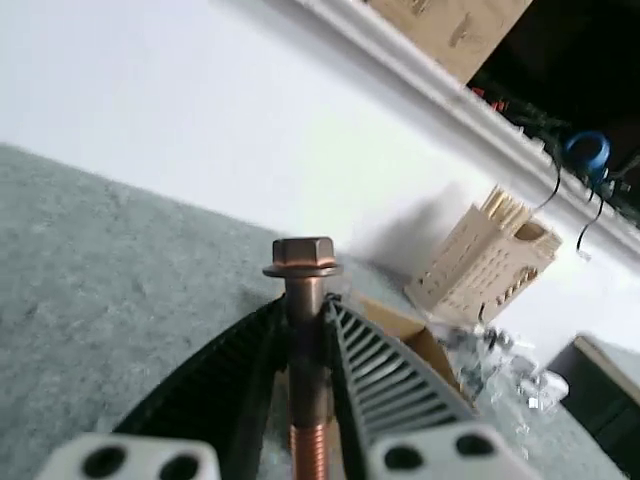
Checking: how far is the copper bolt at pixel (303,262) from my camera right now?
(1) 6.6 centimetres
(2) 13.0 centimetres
(2) 13.0 centimetres
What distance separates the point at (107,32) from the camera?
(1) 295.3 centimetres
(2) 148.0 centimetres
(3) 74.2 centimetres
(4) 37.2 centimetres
(4) 37.2 centimetres
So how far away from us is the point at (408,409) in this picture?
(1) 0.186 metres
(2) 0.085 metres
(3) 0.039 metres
(2) 0.085 metres
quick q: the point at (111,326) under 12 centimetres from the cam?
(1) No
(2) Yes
(1) No
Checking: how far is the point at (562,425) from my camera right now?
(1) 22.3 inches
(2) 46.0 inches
(1) 22.3 inches
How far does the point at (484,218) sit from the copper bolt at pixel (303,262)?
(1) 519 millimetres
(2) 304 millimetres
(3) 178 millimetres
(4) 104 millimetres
(1) 519 millimetres
